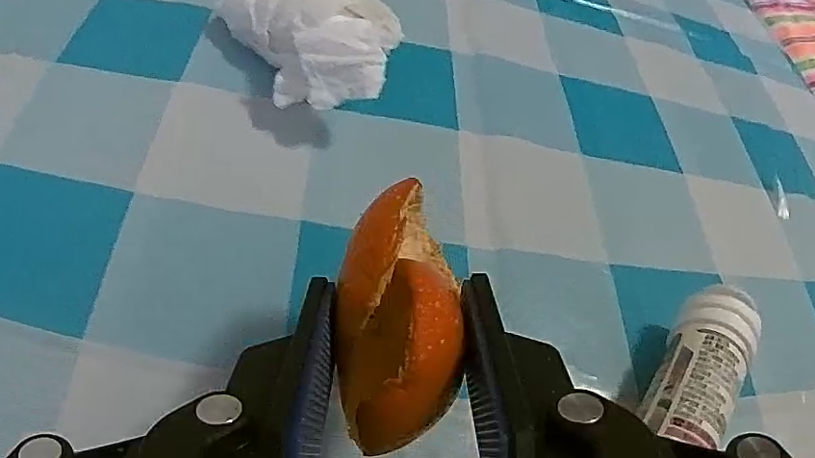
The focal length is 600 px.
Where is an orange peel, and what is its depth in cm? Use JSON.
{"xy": [396, 332], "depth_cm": 10.0}
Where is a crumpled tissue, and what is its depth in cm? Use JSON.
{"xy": [313, 41], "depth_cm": 21.0}
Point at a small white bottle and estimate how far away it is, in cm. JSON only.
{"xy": [703, 364], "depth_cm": 15.4}
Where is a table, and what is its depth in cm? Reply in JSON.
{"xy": [83, 235], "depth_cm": 17.2}
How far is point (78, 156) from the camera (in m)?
0.193
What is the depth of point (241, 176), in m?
0.204
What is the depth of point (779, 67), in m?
0.377
